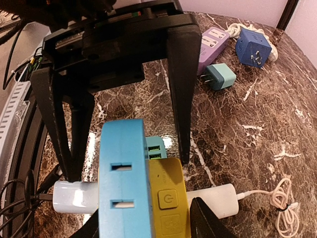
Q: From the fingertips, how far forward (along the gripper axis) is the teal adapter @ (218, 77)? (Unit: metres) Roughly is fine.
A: About 0.20 metres.
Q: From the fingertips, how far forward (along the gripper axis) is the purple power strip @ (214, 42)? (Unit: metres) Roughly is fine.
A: About 0.28 metres.
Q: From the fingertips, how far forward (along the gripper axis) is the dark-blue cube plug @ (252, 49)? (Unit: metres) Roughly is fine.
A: About 0.26 metres.
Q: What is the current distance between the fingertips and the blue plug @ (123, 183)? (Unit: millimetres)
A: Estimated at 46 millimetres.
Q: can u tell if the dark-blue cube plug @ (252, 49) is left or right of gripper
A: Right.
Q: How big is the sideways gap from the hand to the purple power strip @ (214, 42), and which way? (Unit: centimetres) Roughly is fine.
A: It's 12 centimetres right.
